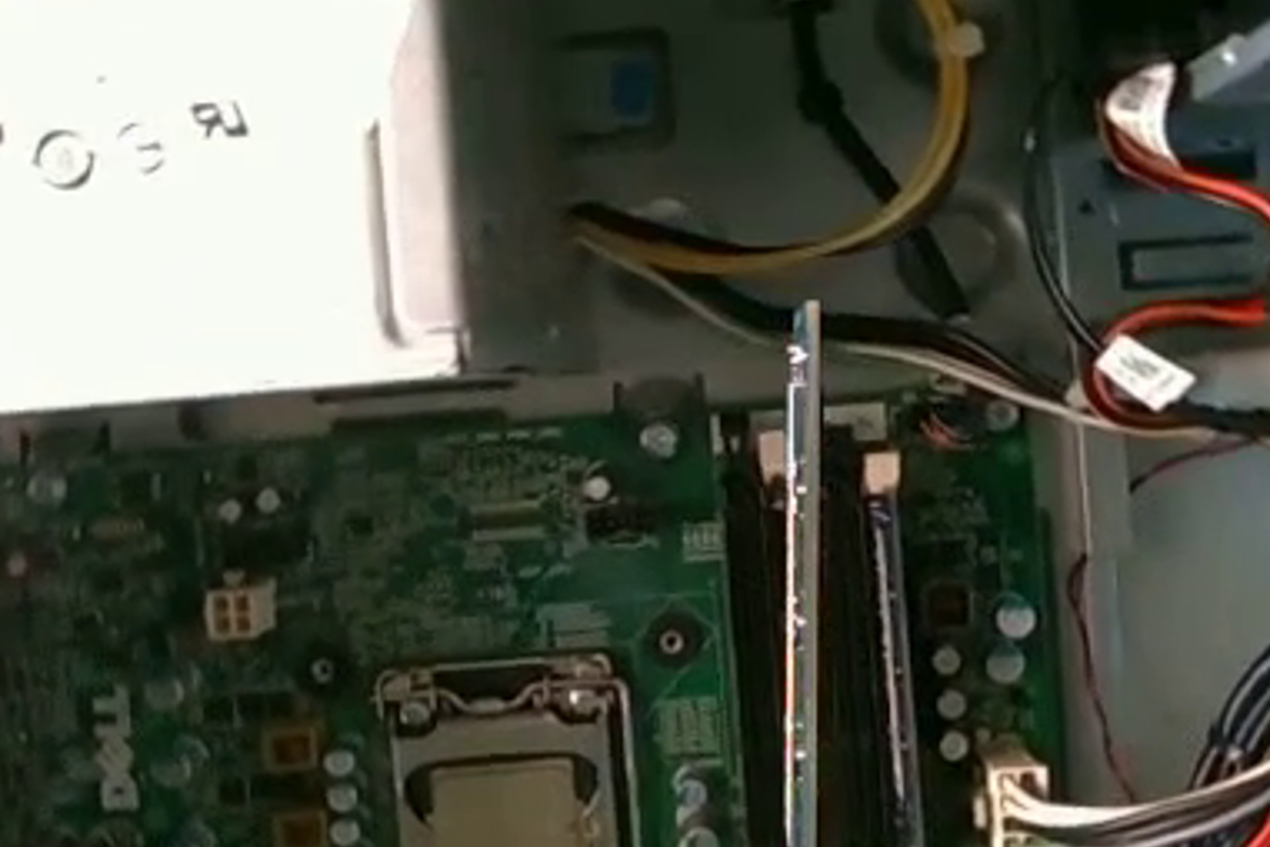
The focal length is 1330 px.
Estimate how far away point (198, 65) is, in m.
0.141
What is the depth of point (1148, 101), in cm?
22.5
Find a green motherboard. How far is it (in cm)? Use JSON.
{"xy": [348, 721], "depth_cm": 28.4}
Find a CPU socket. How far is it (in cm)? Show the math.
Pixel: (511, 755)
Edges: (398, 826), (631, 806)
Apparent span = sqrt((631 - 398)^2 + (826 - 806)^2) = 234 px
Real span ≈ 4.9 cm
Distance = focal length * real span / apparent span = 1330 * 4.9 / 234 = 27.9 cm
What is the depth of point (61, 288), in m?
0.141
